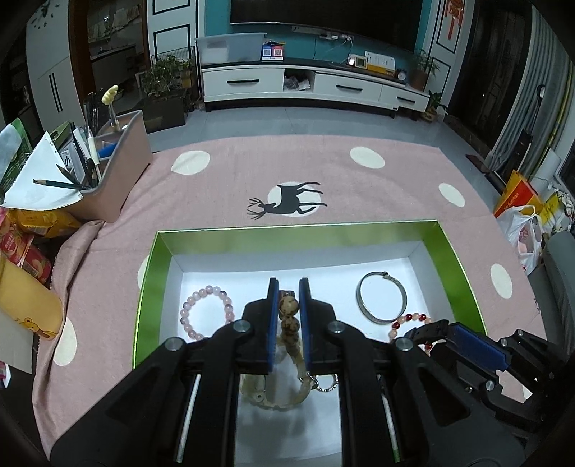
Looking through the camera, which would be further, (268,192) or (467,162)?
(467,162)

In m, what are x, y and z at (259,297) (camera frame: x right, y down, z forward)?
(-0.028, 0.069, 0.208)

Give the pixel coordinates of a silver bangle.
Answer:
[382, 300]

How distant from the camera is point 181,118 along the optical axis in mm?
1303

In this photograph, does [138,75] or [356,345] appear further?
[138,75]

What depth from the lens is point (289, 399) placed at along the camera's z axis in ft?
0.454

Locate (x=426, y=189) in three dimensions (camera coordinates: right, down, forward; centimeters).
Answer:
(25.7, -7.0, 34.8)

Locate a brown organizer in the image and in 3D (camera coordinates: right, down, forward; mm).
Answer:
(115, 180), at (-248, -69, 243)

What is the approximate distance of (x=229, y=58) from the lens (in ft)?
3.905

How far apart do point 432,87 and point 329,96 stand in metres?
1.385

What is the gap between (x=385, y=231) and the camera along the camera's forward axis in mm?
196

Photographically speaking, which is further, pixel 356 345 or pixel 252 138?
pixel 252 138

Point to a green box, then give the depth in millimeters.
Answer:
[298,231], 181 millimeters

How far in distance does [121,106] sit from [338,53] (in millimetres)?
2465

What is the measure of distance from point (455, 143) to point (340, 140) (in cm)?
218.8

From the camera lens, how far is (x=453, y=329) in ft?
0.340

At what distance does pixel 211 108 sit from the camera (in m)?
1.470

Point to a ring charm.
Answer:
(326, 389)

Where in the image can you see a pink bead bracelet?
(207, 311)

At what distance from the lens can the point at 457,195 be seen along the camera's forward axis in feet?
1.162

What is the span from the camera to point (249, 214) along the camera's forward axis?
27.9 centimetres

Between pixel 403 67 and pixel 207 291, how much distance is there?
2437 millimetres

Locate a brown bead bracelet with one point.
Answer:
(289, 307)
